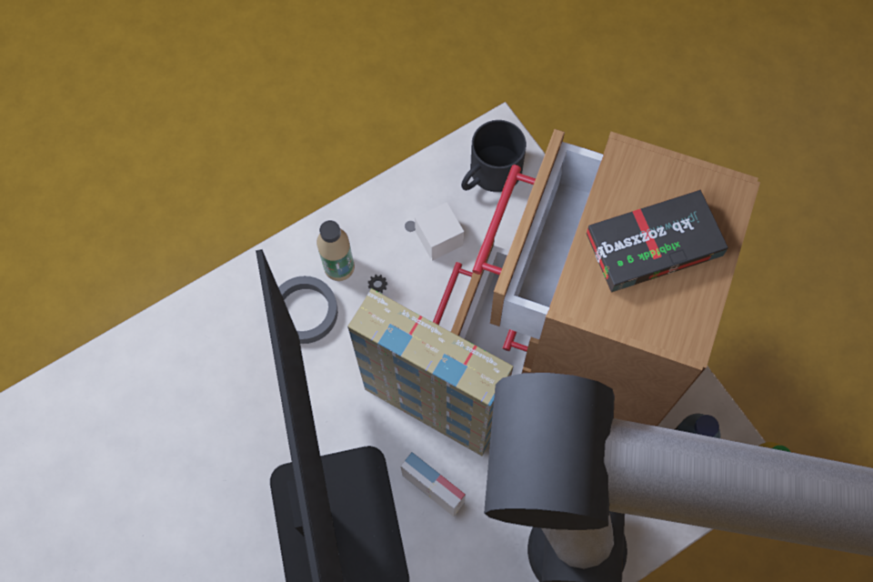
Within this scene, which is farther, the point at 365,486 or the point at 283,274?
the point at 283,274

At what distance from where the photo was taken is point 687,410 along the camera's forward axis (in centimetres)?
154.9

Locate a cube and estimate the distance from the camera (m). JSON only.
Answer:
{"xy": [439, 231], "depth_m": 1.592}

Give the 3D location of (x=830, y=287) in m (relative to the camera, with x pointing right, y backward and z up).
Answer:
(0.983, -2.617, 0.008)

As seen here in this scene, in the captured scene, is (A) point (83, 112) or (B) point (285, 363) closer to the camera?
(B) point (285, 363)

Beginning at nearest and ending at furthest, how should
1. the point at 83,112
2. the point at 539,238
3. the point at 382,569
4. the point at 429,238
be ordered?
the point at 539,238, the point at 382,569, the point at 429,238, the point at 83,112

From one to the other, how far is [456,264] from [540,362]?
0.358m

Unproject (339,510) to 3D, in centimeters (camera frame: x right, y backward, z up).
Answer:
(-13.8, -149.2, -31.2)

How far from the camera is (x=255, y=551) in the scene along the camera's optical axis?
1483 mm

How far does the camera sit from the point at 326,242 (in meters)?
1.510

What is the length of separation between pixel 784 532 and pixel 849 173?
203.9 centimetres

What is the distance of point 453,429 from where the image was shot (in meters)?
1.472

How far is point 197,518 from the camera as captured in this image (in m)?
1.500

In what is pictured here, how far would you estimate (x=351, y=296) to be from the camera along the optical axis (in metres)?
1.616

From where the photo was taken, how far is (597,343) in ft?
3.635

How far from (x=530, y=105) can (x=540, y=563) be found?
5.314 feet

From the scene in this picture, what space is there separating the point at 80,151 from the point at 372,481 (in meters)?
1.648

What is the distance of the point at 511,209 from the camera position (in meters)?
1.665
